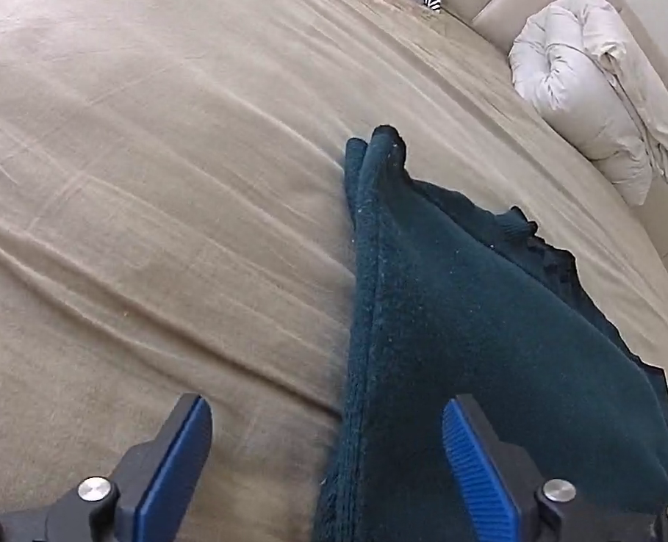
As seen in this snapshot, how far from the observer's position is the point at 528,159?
2.235ft

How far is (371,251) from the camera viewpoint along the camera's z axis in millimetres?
218

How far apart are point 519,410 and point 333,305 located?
127 mm

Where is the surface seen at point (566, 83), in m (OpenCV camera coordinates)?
(0.705, -0.573, 1.154)

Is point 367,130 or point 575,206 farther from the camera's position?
point 575,206

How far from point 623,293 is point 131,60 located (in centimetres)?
71.5

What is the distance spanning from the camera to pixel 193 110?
220 millimetres

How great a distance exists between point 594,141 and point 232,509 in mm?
1483

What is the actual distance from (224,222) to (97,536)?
14.6 centimetres

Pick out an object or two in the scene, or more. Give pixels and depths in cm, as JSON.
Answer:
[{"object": "beige bedsheet", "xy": [31, 141], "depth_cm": 14.6}, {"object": "folded teal cloth", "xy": [473, 360], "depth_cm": 22.7}]

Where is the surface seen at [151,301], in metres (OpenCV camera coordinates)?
(-0.063, 0.010, 0.147)

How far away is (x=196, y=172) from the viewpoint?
0.640 ft

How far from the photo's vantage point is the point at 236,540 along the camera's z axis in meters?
0.118

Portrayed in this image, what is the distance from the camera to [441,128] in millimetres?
470

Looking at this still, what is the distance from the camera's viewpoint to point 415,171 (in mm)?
351

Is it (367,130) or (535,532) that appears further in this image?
(367,130)

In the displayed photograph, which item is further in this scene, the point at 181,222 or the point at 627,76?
the point at 627,76

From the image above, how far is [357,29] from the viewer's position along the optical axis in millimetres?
530
